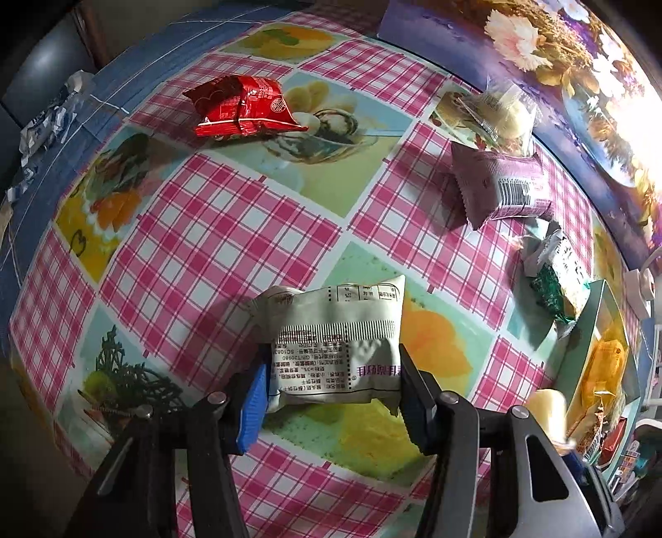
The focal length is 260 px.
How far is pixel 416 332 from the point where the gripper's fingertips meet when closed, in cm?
5.0

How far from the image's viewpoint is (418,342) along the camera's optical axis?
135 mm

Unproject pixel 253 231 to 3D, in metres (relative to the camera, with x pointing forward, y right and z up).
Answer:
(0.139, -0.044, 0.030)

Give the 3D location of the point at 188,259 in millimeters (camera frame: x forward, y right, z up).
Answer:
(132, -83, 14)

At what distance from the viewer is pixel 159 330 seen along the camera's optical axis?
122 mm

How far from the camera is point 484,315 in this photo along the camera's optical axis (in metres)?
0.14

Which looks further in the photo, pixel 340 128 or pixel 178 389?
pixel 340 128

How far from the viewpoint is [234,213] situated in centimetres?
14.0

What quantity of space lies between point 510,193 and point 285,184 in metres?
0.15

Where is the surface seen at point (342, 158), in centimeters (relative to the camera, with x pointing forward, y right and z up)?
(15.4, 0.8, 8.3)

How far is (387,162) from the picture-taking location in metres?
0.16

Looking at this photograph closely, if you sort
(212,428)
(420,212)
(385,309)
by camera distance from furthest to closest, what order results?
(420,212), (385,309), (212,428)

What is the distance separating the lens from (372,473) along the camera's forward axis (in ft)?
0.38

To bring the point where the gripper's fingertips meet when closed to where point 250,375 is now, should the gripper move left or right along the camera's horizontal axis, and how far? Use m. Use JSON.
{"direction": "left", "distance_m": 0.031}

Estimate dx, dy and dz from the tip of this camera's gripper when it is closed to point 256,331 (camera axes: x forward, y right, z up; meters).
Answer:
(-0.003, -0.038, 0.010)

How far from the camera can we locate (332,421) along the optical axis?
0.12m

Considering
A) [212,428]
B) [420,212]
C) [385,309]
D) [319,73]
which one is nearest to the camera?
[212,428]

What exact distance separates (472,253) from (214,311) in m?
0.16

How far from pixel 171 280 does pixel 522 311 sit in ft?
0.77

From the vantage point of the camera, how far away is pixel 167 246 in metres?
0.13

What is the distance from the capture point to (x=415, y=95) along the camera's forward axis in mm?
178

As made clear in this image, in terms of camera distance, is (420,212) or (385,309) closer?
(385,309)

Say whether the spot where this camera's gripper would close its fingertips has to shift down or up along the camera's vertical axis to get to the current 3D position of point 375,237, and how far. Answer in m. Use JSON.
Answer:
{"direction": "up", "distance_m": 0.062}

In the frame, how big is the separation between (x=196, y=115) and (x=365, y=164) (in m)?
0.15

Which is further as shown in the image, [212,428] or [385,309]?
[385,309]

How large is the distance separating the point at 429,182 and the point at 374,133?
0.05 meters

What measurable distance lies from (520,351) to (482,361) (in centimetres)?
3.9
